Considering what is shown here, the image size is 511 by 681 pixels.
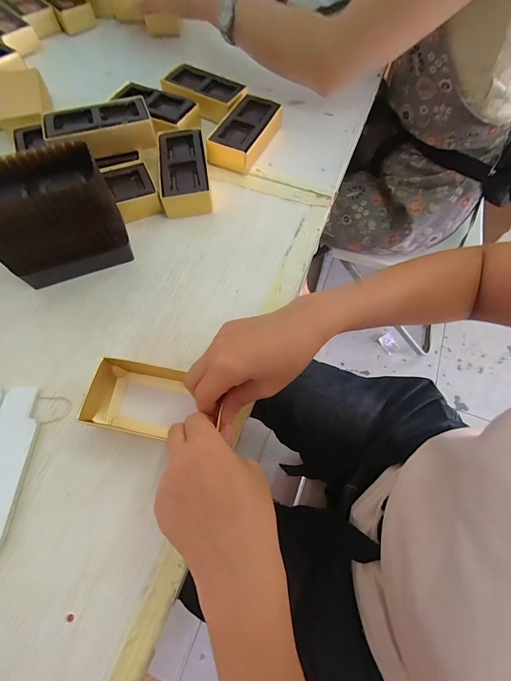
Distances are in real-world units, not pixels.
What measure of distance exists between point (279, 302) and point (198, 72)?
38.9 cm

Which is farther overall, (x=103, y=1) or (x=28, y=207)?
(x=103, y=1)

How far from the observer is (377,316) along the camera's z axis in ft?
0.921

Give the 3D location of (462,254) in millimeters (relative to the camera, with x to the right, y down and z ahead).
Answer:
(196, -81, 303)

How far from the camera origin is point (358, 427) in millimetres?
456

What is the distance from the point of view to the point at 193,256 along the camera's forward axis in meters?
0.357

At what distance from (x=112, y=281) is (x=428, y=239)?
62.3 cm

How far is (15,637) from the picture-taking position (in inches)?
8.57

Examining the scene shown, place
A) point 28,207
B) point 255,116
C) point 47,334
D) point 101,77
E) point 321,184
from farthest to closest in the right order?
point 101,77, point 255,116, point 321,184, point 47,334, point 28,207

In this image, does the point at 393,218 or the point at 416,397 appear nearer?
the point at 416,397

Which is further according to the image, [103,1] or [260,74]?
[103,1]

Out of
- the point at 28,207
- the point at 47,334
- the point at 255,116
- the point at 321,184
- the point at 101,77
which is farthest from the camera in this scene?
the point at 101,77

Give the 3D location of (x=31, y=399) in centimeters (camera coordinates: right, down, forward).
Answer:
(-20.1, 5.3, 28.7)

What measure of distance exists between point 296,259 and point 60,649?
37.6 centimetres

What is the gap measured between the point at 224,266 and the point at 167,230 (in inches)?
3.39

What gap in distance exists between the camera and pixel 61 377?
0.977 feet

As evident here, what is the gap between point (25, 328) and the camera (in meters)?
0.316

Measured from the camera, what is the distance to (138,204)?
37.9cm

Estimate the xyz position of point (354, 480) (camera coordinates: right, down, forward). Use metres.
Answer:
(0.127, 0.181, 0.411)

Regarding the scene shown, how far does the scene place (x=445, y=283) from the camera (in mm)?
288

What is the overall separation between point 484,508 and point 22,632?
32.5 centimetres

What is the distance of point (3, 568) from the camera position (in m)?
0.233

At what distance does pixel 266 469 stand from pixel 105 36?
3.307ft
